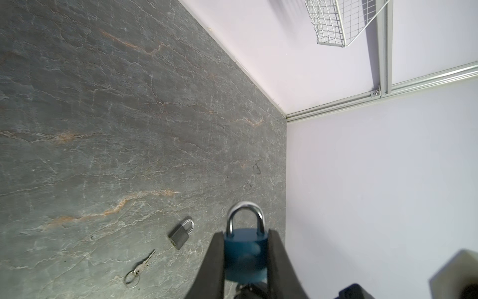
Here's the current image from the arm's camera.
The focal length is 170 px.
### Let's figure out how wide the blue padlock @ (244, 241) is. (Unit: inches)
0.8

### Estimate the real-world distance between the silver shackle @ (244, 204) and the blue padlock @ (244, 241). (Unit: inches)
0.6

### Work out how far the silver shackle @ (244, 204) is from the camera's viewpoint. (Unit: inches)
3.5

